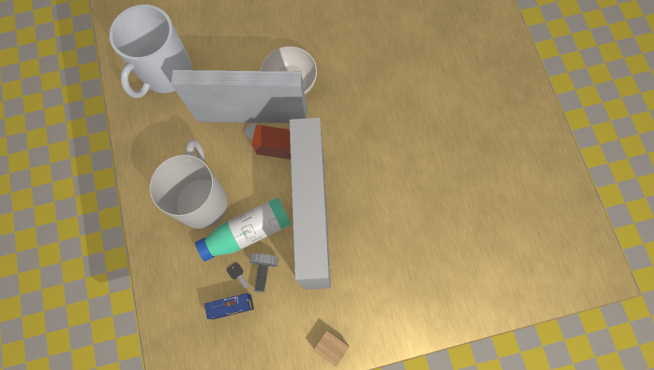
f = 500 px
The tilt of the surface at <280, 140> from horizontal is 0°.
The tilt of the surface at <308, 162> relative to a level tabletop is 0°.
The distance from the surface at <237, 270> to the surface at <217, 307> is 6.2 centimeters.
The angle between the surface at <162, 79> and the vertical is 2°.
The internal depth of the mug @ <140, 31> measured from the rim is 10.1 centimeters.
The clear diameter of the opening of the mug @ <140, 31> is 7.7 centimeters.
